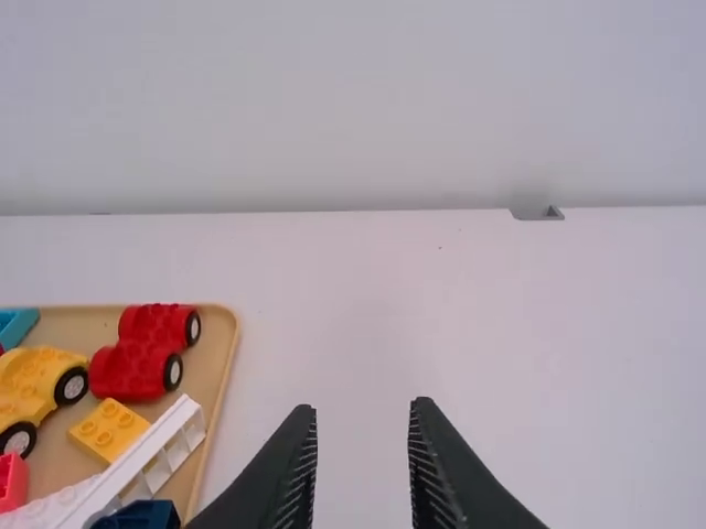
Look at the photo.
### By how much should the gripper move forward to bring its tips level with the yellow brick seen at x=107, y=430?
approximately 13.8 cm

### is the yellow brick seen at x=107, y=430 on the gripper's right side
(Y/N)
N

